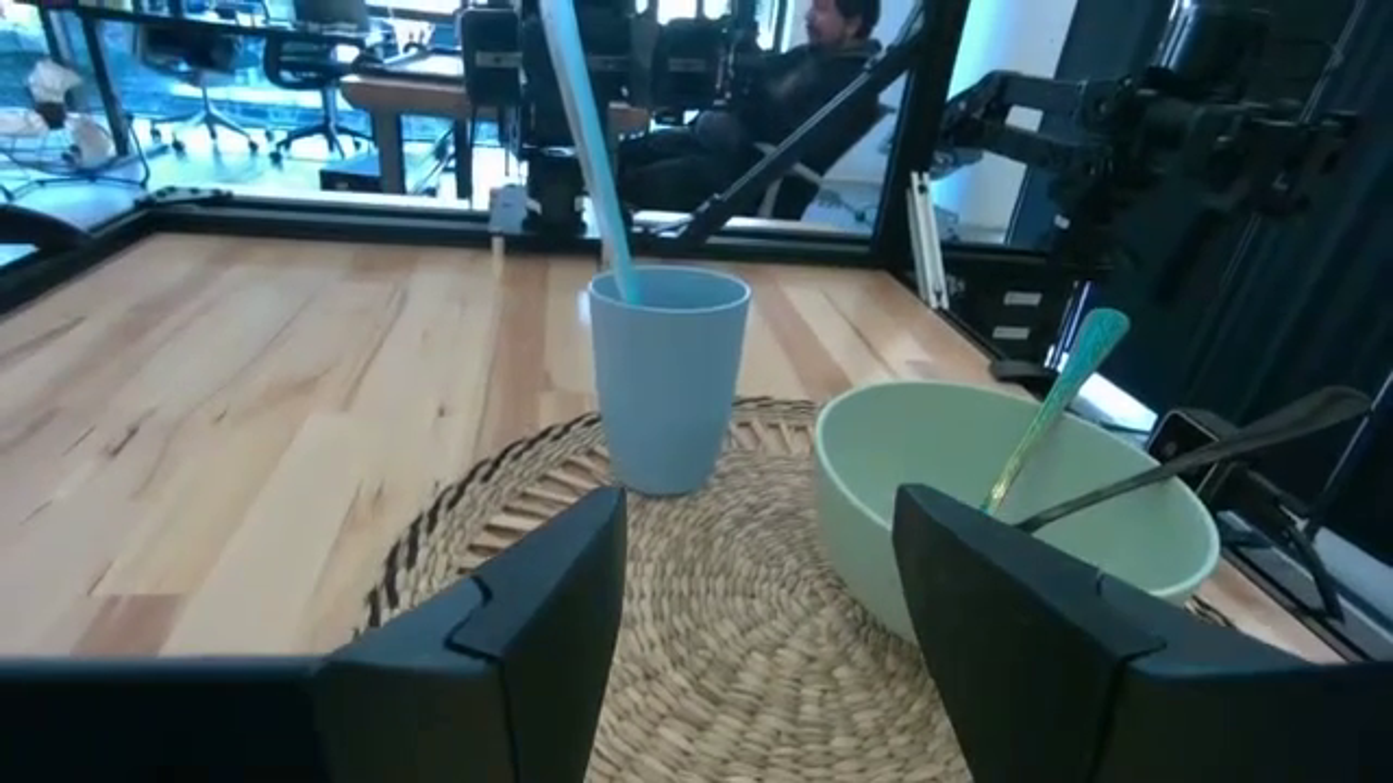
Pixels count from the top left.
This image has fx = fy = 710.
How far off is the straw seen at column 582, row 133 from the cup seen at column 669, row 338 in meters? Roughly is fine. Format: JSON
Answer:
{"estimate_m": 0.09}
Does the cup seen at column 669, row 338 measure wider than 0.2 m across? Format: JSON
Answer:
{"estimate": false}
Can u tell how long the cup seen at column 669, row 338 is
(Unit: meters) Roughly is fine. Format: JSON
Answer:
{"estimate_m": 0.12}
